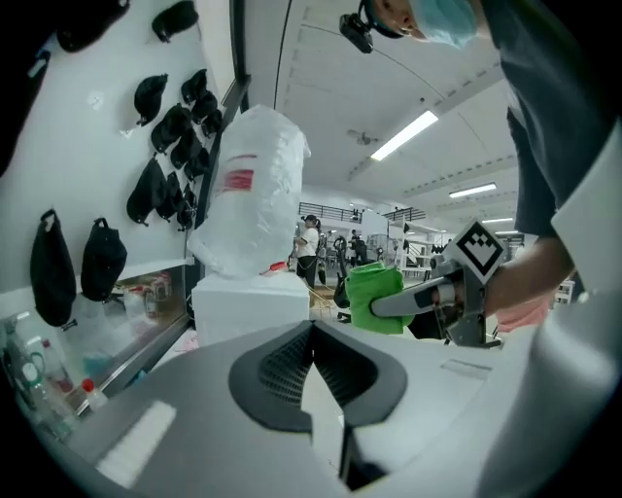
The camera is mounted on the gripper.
* **measured depth of point (229, 195):** 302mm
* **camera distance point (426, 237) minus point (428, 143):** 2101mm
* **point (345, 340) z-depth:** 74mm
* **lens-to-point (383, 203) distance:** 4842mm
